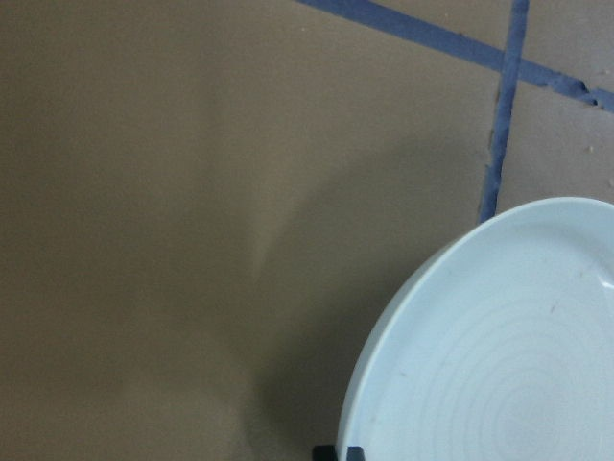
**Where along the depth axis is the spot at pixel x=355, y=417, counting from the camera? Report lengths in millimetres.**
162 millimetres

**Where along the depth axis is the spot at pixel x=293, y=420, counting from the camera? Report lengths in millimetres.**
181 millimetres

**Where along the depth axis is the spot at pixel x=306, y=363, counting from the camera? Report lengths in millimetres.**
181 millimetres

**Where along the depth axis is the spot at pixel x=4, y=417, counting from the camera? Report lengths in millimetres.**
145 millimetres

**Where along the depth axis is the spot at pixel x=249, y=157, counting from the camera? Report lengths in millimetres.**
166 millimetres

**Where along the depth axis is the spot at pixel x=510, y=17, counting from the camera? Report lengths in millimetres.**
203 millimetres

